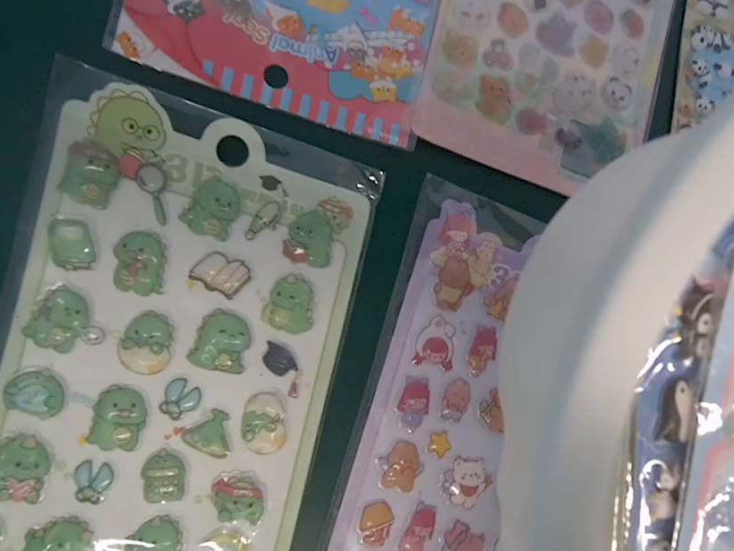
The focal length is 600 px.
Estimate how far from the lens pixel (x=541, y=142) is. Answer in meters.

The camera is 0.229 meters from pixel (x=541, y=142).

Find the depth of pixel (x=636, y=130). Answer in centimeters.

The depth is 23.3 centimeters.

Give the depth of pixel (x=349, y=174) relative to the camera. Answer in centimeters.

The depth is 22.5 centimeters.

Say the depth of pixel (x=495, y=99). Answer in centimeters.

It's roughly 22.8 centimeters from the lens.

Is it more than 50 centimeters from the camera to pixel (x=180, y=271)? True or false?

false

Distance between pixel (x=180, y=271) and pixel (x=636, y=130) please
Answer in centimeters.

Approximately 17.8 centimeters.

